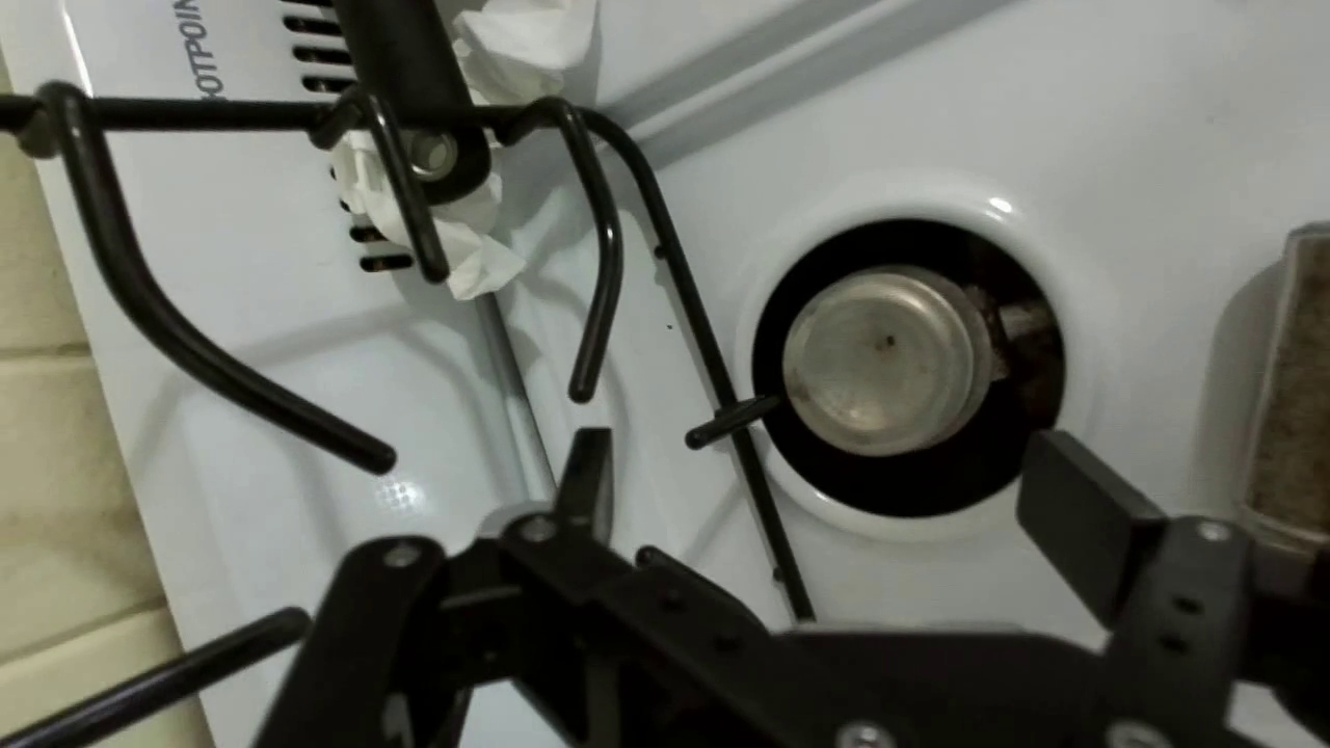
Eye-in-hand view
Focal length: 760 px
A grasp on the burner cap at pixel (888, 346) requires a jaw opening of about 67 millimetres.
